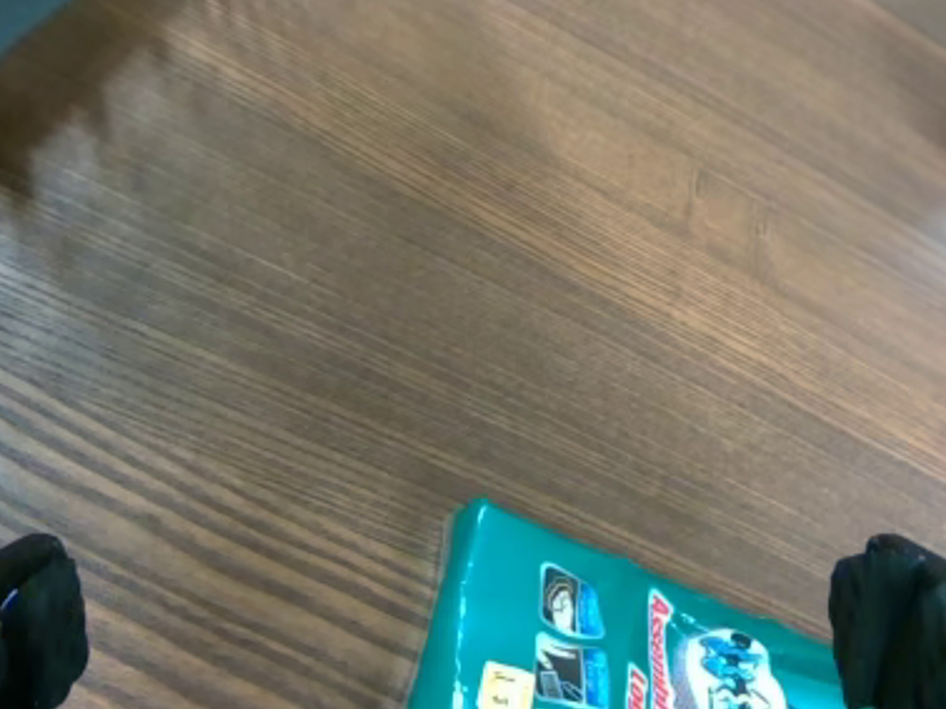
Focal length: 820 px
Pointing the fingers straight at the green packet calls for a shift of 2.8 centimeters to the right and 9.1 centimeters down.
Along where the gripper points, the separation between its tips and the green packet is 6.6 centimeters.
